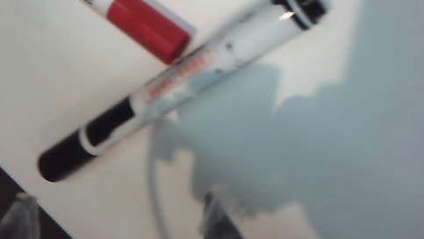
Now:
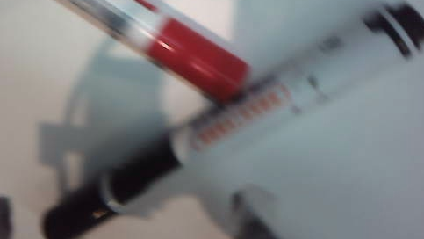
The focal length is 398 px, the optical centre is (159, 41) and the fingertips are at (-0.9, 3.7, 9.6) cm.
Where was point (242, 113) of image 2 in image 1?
[179, 73]
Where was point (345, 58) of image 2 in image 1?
[253, 27]
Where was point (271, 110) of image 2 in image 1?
[200, 70]
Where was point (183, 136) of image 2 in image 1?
[138, 93]
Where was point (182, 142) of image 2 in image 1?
[137, 98]
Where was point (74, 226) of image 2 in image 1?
[66, 166]
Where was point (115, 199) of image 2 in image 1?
[89, 143]
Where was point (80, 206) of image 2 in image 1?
[65, 148]
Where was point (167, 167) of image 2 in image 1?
[126, 117]
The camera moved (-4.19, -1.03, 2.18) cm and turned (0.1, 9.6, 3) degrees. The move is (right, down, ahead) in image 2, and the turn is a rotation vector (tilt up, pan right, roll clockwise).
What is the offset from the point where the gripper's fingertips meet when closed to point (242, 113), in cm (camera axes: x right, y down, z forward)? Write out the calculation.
In image 1: (179, 73)
Lens distortion: small
Corrected for the turn = (179, 73) rotated by (-0.1, -9.6, -3) degrees = (114, 75)
Disparity in x = 114 - 242 = -128 px
Pixels from centre = 114 - 159 = -45 px
Depth = (focal length * move right - pixels from centre * move ahead) / disparity = (398 * (-4.19) - (-45) * 2.18) / (-128) = (-1667.62 - (-98.1)) / (-128) = -1569.52 / (-128) = 12.3 cm
Right of the camera = (x - centre x) * depth / focal length = (242 - 159) * 12.3 / 398 = 2.6 cm
Down from the camera = (y - centre y) * depth / focal length = (113 - 41) * 12.3 / 398 = 2.2 cm
Offset = (right, down, depth) - fingertips = (2.6, 2.2, 12.3) - (-0.9, 3.7, 9.6) = (3.5, -1.5, 2.7) cm
Between the fingers? no
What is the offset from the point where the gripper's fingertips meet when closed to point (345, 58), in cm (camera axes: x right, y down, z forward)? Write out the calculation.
In image 1: (253, 27)
Lens distortion: small
Corrected for the turn = (253, 27) rotated by (-0.1, -9.6, -3) degrees = (184, 25)
Disparity in x = 184 - 345 = -161 px
Pixels from centre = 184 - 159 = 25 px
Depth = (focal length * move right - pixels from centre * move ahead) / disparity = (398 * (-4.19) - 25 * 2.18) / (-161) = (-1667.62 - 54.5) / (-161) = -1722.12 / (-161) = 10.7 cm
Right of the camera = (x - centre x) * depth / focal length = (345 - 159) * 10.7 / 398 = 5.0 cm
Down from the camera = (y - centre y) * depth / focal length = (58 - 41) * 10.7 / 398 = 0.5 cm
Offset = (right, down, depth) - fingertips = (5.0, 0.5, 10.7) - (-0.9, 3.7, 9.6) = (5.9, -3.2, 1.1) cm
Between the fingers? no
